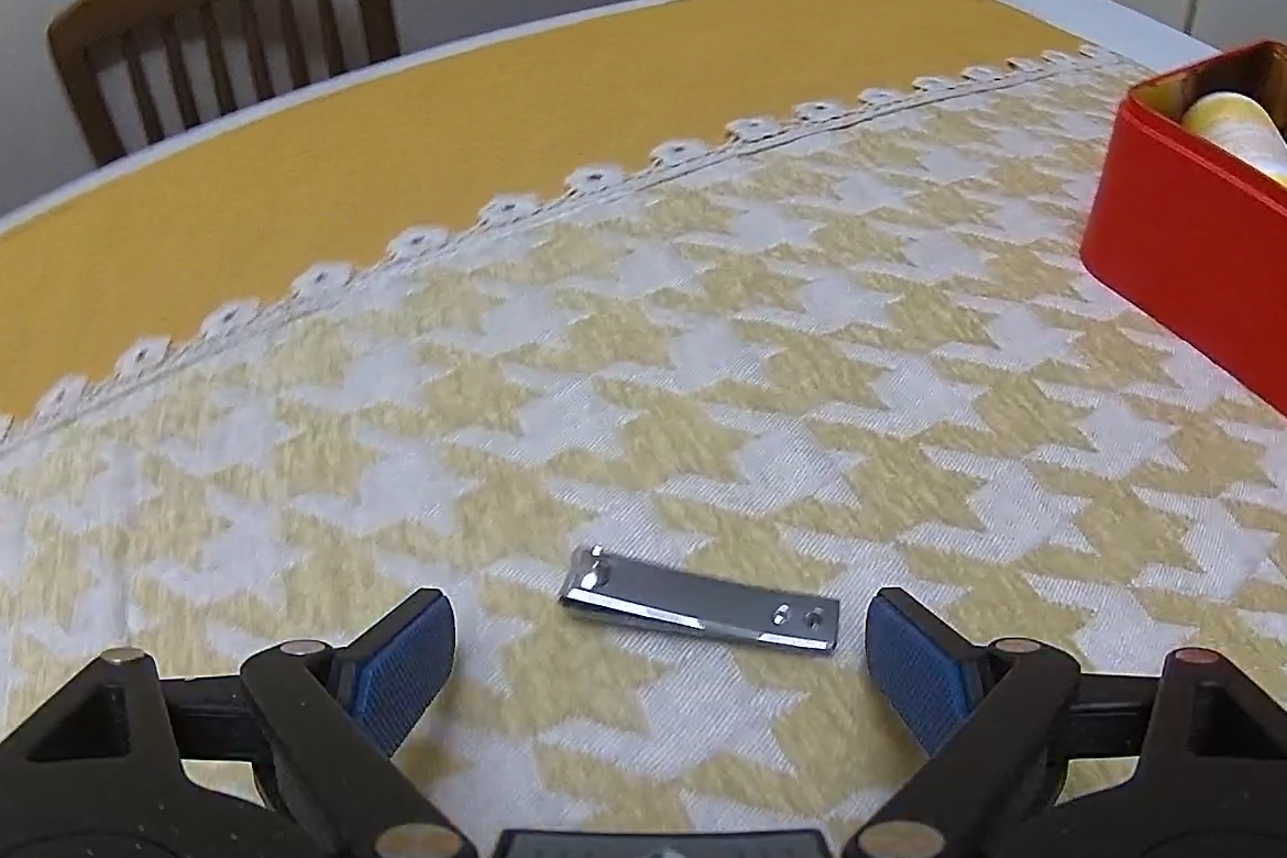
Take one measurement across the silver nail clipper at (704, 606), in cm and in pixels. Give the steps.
Physical span ~ 5.6 cm
Opposite edges: (565, 575), (837, 637)
Apparent span = sqrt((837 - 565)**2 + (637 - 575)**2) = 279 px
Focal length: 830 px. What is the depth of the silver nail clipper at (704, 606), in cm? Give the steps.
Depth = focal length * physical span / apparent span = 830 * 5.6 / 279 = 16.7 cm
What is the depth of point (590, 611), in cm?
16.3
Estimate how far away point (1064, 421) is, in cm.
20.0
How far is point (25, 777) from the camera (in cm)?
5.4
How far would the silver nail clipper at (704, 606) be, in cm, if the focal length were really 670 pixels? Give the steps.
Depth = focal length * physical span / apparent span = 670 * 5.6 / 279 = 13.4 cm
